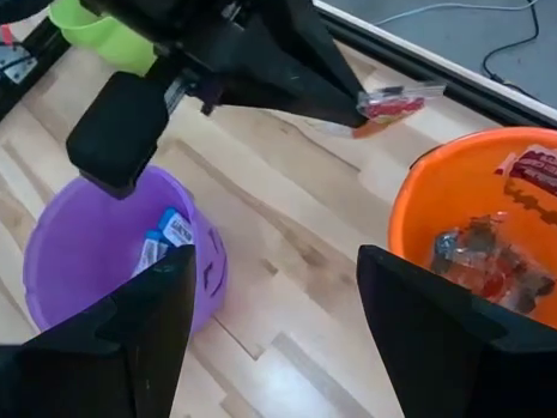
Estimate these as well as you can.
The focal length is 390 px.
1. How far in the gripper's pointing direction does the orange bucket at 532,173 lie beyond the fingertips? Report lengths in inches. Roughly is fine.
8 in
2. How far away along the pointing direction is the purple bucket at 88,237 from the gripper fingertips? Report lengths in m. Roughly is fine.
0.29 m
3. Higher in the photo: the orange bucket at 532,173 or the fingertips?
the orange bucket at 532,173
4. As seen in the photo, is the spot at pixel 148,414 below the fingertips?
yes
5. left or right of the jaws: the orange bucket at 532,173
right
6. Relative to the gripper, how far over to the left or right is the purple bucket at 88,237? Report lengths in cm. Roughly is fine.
left 19 cm
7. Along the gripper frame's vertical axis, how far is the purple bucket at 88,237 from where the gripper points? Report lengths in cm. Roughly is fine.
down 13 cm
